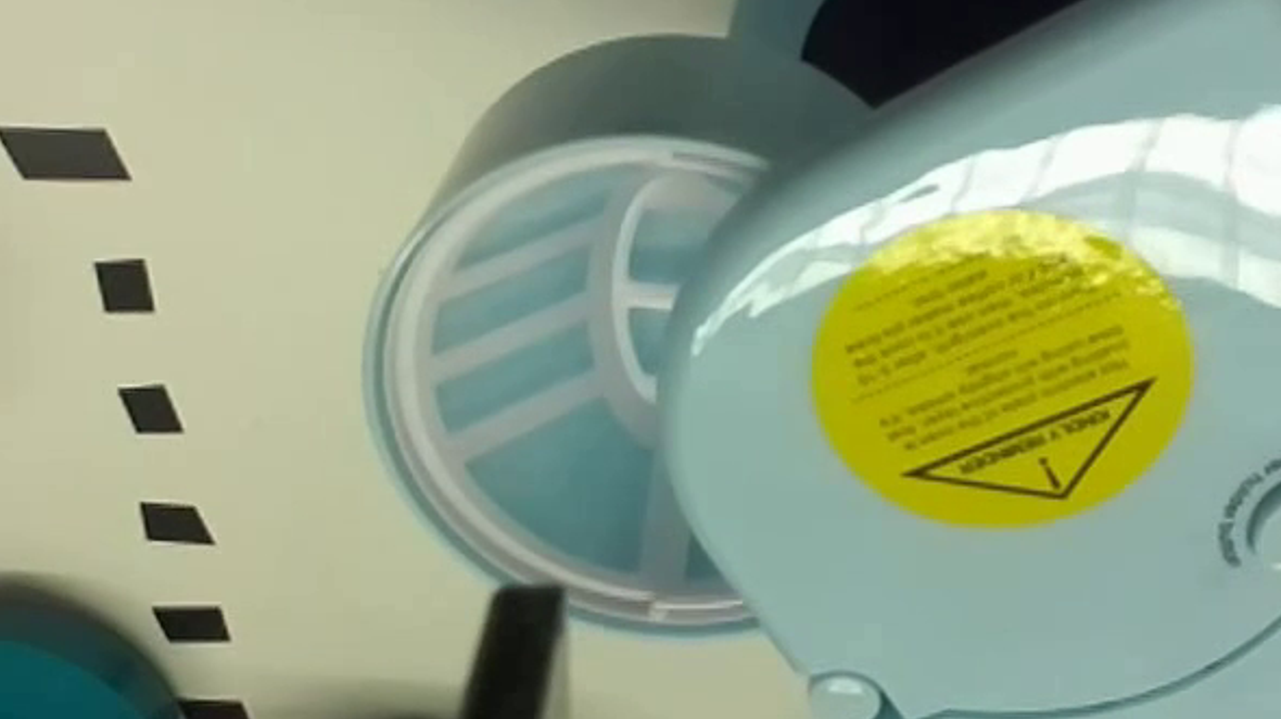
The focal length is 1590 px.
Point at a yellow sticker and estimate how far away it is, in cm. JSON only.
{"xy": [1006, 352], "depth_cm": 27.2}
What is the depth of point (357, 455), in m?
0.557
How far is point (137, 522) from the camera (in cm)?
58.8
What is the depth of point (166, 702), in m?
0.629
